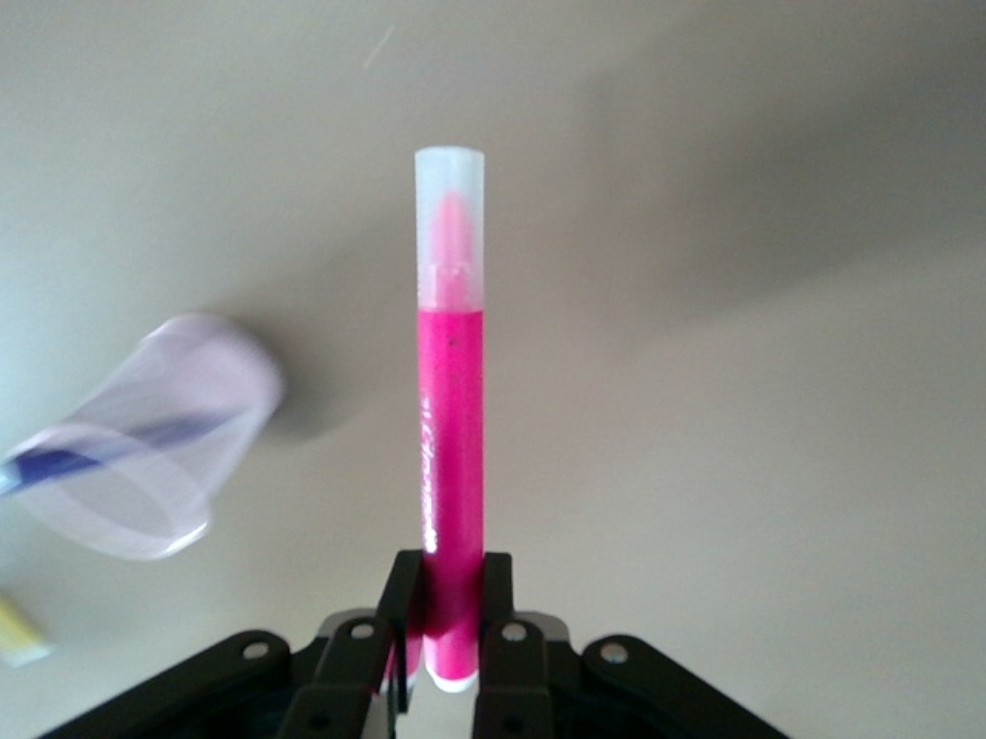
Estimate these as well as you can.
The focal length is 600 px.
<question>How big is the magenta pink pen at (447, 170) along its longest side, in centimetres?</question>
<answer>12.8 cm.</answer>
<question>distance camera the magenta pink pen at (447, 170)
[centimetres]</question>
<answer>12.4 cm.</answer>
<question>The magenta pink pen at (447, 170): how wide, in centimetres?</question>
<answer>1.4 cm.</answer>
